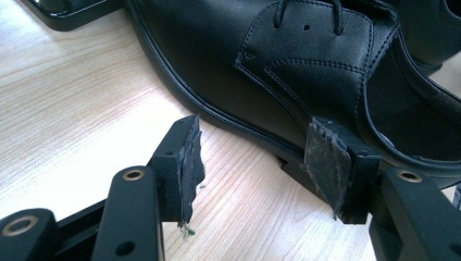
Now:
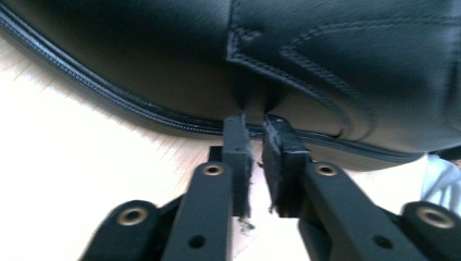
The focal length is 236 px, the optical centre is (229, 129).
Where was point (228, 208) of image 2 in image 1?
on the gripper
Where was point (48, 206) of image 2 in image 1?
[210, 162]
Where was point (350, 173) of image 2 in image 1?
hidden
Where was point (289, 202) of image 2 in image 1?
on the gripper
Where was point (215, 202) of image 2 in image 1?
on the gripper
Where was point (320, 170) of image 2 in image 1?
on the gripper
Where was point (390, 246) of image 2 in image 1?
on the gripper
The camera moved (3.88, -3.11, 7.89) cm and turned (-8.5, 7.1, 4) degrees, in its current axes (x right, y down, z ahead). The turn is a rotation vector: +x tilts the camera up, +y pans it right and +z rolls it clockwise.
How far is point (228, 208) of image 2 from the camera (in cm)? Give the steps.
Match in image 1: it moves with the camera, so can't triangulate
Estimated depth ≈ 5.8 cm
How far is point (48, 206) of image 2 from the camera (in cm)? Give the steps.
Match in image 1: (210, 162)
Lens distortion: small
With the camera's turn undone = (210, 162) rotated by (8.5, -7.1, -4) degrees = (182, 129)
Parallax in x = 182 - 48 = 134 px
Pixels from centre = 182 - 229 = -47 px
Depth = (focal length * move right - pixels from centre * move ahead) / parallax = (236 * 3.88 - (-47) * 7.89) / 134 = (915.68 - (-370.83)) / 134 = 1286.51 / 134 = 9.6 cm
